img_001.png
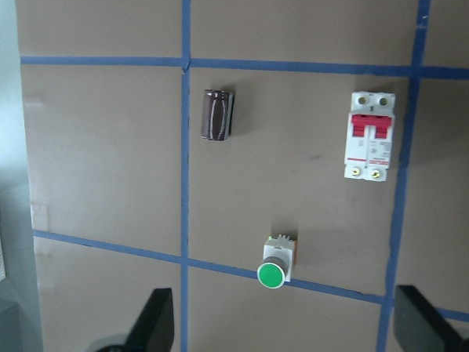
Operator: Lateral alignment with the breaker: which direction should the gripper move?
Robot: right
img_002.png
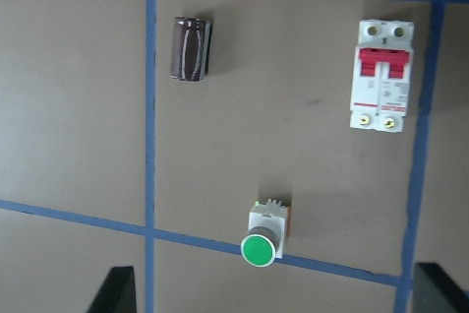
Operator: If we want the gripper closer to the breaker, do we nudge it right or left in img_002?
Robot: right
